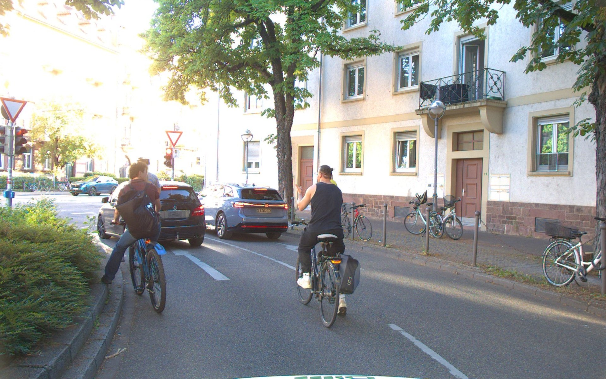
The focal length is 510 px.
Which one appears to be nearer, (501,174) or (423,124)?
(501,174)

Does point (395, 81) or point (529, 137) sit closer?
point (529, 137)

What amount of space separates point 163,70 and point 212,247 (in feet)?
36.5

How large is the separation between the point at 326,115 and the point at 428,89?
639 centimetres

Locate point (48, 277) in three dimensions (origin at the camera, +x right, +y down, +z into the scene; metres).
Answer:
(-2.32, 0.78, 4.56)

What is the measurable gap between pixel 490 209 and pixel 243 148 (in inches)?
576

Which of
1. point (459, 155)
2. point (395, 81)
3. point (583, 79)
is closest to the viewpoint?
point (583, 79)

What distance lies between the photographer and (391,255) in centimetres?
1195

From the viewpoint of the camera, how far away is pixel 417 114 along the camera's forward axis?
18063 mm

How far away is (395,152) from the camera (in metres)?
20.3

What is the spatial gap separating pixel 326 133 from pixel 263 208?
10.1 m

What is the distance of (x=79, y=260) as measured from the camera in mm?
5877

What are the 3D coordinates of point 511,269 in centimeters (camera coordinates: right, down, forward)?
(379, 147, 949)

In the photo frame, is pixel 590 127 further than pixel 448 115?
No

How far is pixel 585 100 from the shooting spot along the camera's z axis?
31.9 ft

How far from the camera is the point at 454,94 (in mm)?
16789

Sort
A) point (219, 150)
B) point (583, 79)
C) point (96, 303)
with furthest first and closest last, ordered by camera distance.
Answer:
point (219, 150)
point (583, 79)
point (96, 303)

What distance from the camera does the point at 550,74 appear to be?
14582 millimetres

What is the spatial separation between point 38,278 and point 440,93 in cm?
1502

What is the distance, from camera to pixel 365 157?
2150cm

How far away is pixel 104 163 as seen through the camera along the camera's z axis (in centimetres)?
6036

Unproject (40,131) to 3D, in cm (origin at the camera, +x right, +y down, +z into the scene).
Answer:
(-2543, -500, 4839)

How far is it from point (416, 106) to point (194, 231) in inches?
430
